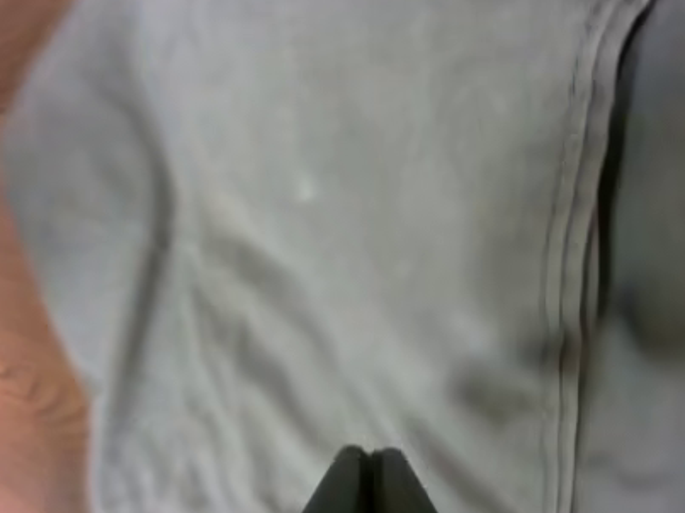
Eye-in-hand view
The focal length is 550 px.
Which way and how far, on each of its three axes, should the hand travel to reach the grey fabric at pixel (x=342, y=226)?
Left by 9 mm; up by 9 mm; forward by 102 mm.
